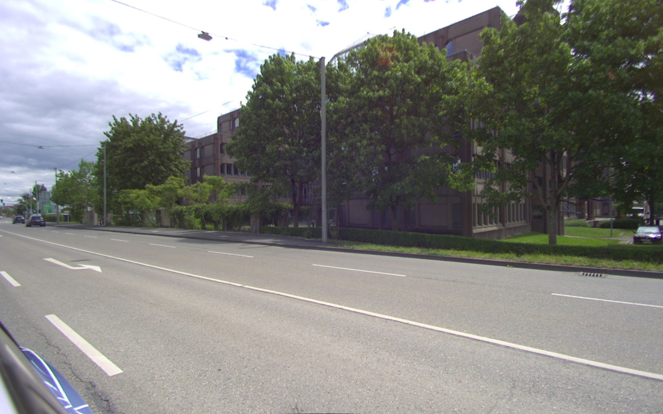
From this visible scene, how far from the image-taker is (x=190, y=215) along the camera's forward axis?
101 ft

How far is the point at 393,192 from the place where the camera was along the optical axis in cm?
1728

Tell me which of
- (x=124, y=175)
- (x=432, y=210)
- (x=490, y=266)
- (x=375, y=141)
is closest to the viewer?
(x=490, y=266)

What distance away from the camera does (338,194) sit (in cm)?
2054

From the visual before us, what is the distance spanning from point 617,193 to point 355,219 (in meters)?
20.3

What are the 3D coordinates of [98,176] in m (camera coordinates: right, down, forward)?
(-32.51, -4.10, 49.15)

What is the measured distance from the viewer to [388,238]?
762 inches

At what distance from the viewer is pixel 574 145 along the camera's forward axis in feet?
44.3

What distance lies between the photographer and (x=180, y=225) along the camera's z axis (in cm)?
3680

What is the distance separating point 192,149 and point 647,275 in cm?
5775

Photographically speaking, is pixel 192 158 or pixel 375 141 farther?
pixel 192 158

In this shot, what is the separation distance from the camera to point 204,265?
10.5m

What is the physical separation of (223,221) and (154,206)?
31.5 feet

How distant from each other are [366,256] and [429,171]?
6923 mm

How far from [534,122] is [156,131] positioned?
1807 inches

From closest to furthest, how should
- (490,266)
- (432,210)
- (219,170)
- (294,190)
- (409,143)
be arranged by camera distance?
(490,266), (409,143), (294,190), (432,210), (219,170)

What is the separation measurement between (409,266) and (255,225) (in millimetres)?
19456

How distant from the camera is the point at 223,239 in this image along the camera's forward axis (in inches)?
804

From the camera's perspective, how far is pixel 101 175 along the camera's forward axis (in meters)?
48.8

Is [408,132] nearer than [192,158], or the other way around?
[408,132]

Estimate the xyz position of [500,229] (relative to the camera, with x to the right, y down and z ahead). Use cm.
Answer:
(1473, 195, 2914)

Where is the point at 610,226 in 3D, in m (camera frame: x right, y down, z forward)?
(34.47, 2.40, 41.78)

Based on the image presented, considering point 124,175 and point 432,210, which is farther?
point 124,175
